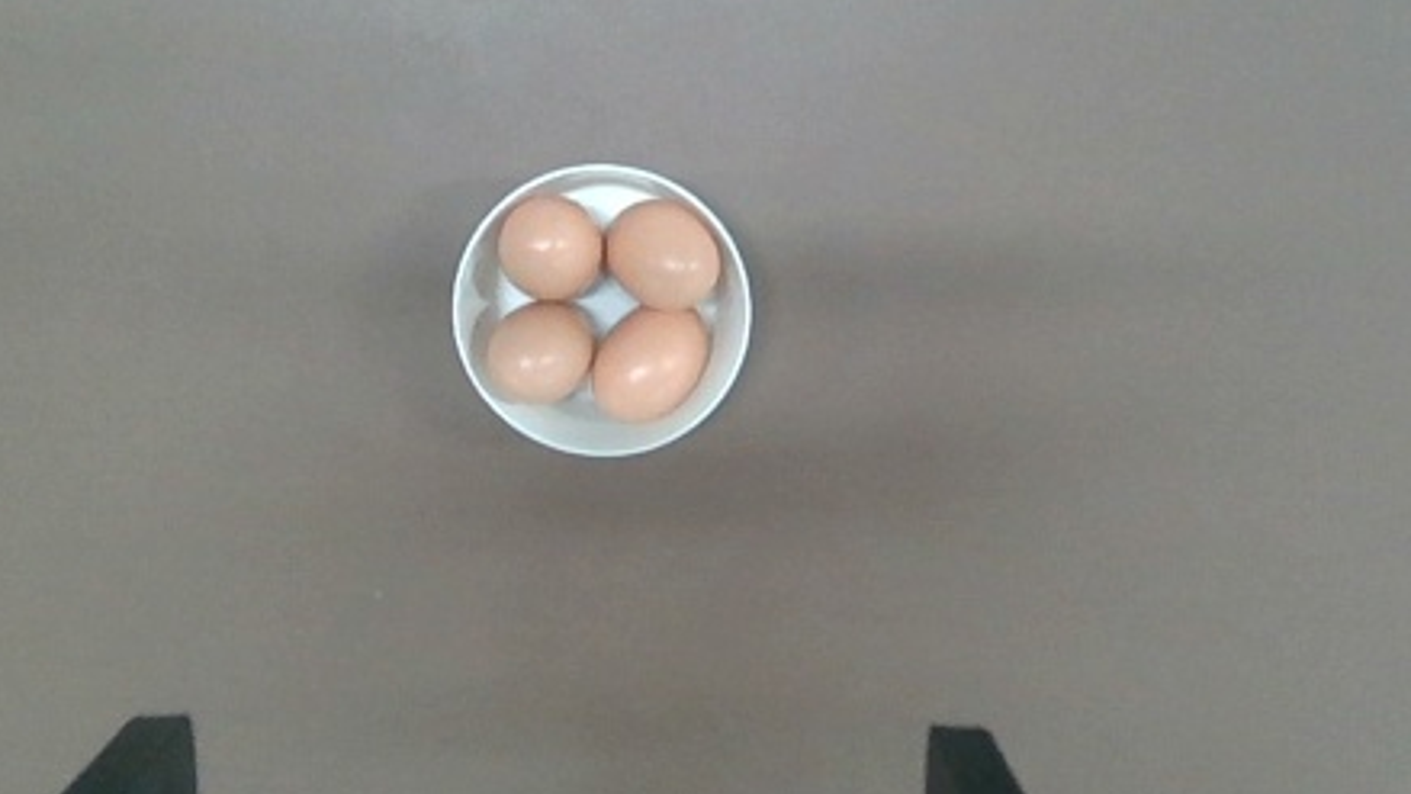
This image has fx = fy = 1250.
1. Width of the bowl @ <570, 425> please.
12.0 centimetres
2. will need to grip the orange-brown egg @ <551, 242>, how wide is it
4.0 centimetres
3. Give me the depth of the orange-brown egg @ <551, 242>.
48.4 centimetres
